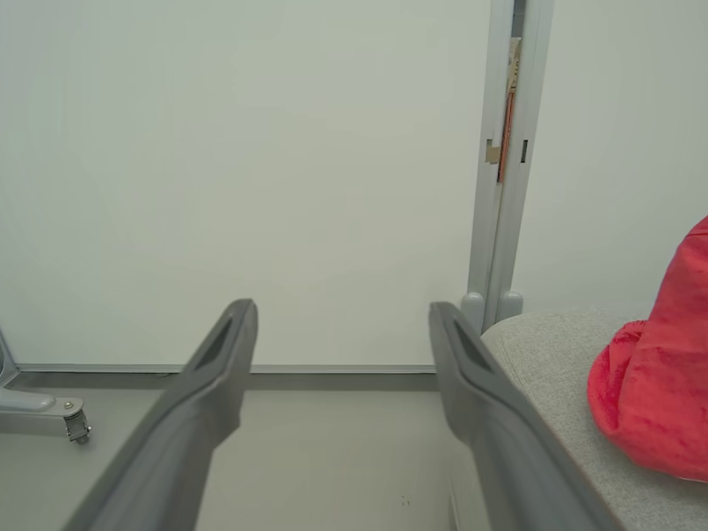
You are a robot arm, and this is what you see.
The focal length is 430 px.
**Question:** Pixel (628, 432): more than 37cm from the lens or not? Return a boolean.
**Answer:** False

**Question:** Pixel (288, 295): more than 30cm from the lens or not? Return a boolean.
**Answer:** True

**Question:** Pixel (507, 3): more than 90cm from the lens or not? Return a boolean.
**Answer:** False

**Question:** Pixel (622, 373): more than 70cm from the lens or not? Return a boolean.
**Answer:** False

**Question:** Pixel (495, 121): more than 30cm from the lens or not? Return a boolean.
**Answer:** True

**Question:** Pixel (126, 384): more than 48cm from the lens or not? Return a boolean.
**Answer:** True

